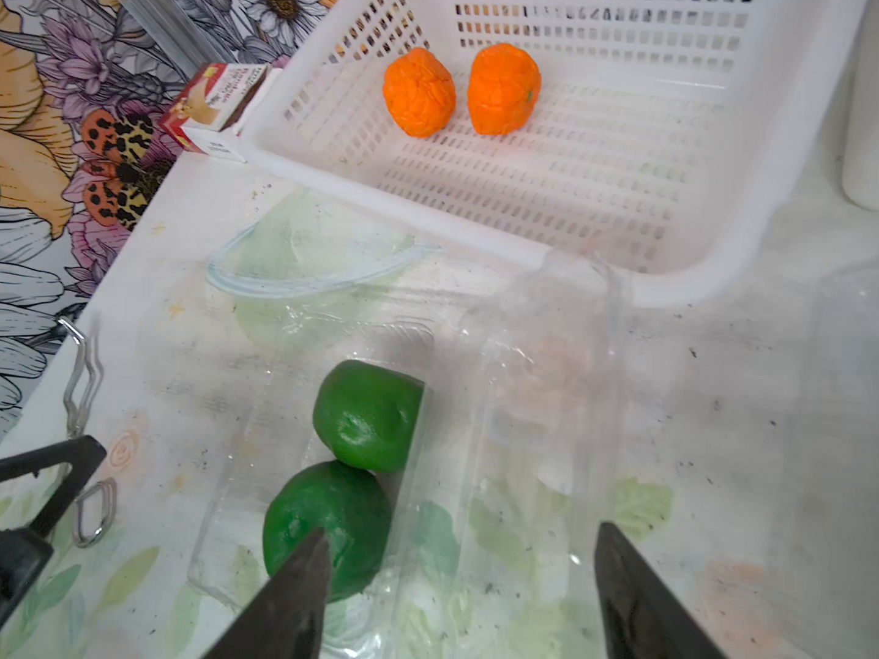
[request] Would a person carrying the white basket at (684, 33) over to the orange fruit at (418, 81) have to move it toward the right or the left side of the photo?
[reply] left
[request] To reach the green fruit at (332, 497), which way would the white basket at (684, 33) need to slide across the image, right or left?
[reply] left
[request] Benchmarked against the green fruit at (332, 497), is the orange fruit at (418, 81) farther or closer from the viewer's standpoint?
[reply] farther
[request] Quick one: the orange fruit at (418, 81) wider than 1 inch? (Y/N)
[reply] Y
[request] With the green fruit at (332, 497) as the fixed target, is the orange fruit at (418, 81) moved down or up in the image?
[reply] down
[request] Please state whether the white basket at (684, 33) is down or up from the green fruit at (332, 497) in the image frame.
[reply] up
